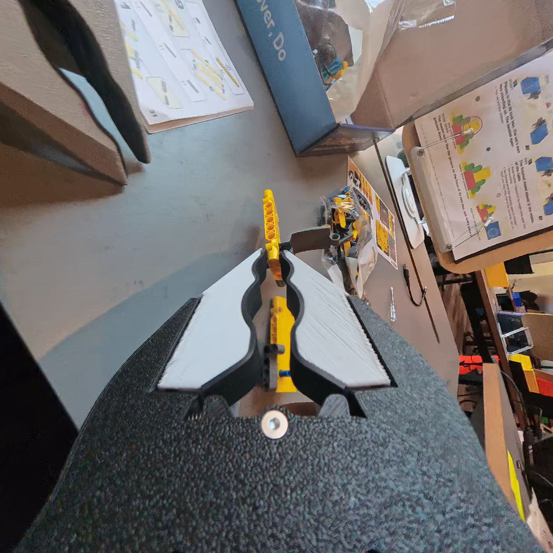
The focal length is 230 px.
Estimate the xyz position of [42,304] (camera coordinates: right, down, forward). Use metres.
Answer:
(-0.102, 0.012, 0.101)

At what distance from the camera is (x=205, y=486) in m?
0.043

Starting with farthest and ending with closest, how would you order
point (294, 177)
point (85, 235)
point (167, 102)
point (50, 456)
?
point (294, 177), point (167, 102), point (85, 235), point (50, 456)

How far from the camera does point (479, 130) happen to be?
1.357 ft

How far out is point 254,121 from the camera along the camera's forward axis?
22.7 centimetres

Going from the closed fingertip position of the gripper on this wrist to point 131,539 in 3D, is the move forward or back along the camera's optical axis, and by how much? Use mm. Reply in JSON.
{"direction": "back", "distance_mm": 116}

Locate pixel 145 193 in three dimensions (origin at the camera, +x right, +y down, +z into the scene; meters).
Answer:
(-0.079, -0.050, 0.141)

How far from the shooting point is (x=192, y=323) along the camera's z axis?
8.3 centimetres

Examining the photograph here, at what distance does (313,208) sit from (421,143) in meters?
0.318

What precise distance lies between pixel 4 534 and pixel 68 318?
0.077 meters

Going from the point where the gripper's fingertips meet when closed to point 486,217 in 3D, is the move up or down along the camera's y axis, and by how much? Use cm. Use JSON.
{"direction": "up", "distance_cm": 10.1}

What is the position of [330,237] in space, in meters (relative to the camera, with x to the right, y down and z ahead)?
(0.044, -0.032, 0.190)

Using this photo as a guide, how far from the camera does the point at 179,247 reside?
15.0cm

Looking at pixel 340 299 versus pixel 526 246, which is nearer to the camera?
pixel 340 299

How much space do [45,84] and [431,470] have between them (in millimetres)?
158

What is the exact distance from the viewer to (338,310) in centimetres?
9.0

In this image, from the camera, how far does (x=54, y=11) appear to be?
0.285 feet

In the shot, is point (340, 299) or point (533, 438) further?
point (533, 438)

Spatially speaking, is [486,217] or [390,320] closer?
[390,320]

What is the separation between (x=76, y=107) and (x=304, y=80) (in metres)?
0.214

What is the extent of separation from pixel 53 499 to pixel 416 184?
1.846 feet

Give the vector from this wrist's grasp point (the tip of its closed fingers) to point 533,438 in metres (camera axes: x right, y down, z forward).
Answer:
(0.688, 0.447, 0.468)

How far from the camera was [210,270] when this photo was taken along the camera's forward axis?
163 mm

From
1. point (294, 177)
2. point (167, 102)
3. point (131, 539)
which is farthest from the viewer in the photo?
point (294, 177)

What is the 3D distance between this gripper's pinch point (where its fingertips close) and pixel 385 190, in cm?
43.8

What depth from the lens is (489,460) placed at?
1.437ft

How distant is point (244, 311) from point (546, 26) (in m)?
0.588
